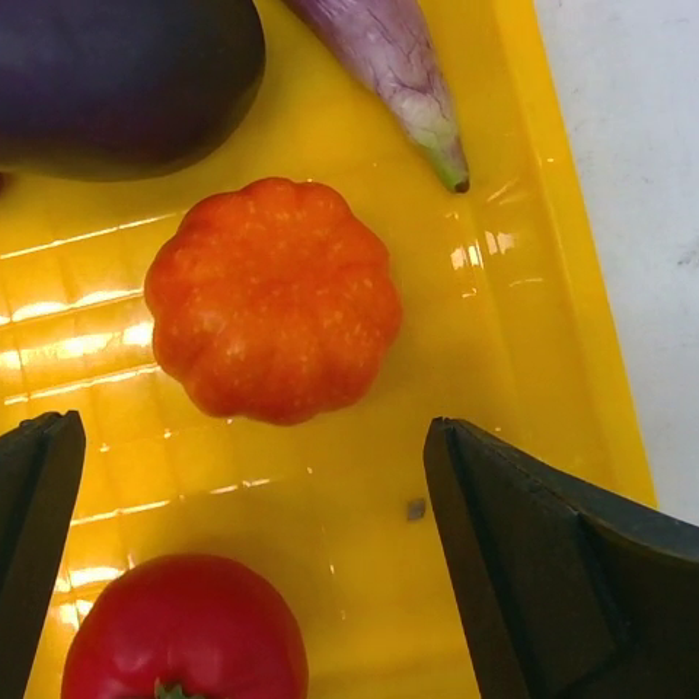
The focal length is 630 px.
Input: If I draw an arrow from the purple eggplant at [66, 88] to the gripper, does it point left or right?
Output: right
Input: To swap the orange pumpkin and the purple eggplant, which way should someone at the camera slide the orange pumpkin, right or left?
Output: left
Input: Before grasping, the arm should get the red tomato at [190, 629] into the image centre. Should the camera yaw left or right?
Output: left
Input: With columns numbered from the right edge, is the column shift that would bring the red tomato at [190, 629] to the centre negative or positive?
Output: negative
